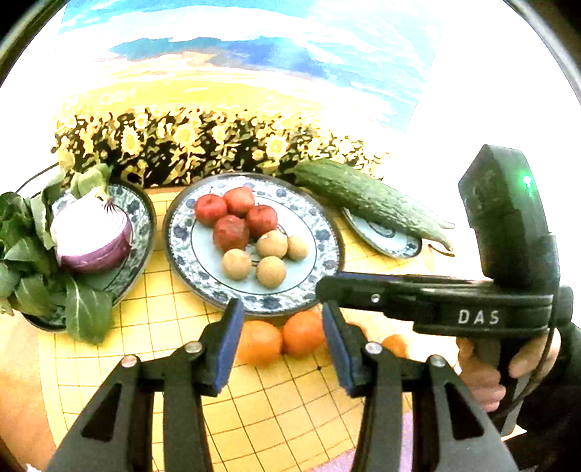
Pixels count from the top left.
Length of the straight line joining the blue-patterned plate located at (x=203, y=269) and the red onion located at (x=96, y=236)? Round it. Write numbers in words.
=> nine centimetres
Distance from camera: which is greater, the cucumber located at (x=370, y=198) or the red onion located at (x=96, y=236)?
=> the cucumber
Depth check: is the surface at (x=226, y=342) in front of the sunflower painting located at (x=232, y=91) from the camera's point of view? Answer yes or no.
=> yes
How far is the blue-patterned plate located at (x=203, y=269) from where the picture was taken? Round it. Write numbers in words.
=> eighteen centimetres
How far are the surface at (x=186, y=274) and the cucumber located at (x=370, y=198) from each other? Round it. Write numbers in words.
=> twenty-two centimetres
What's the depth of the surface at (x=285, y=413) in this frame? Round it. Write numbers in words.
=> thirteen centimetres
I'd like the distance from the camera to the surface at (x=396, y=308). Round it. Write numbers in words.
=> ten centimetres
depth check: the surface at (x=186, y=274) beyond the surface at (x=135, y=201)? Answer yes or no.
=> no
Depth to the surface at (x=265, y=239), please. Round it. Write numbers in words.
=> nineteen centimetres
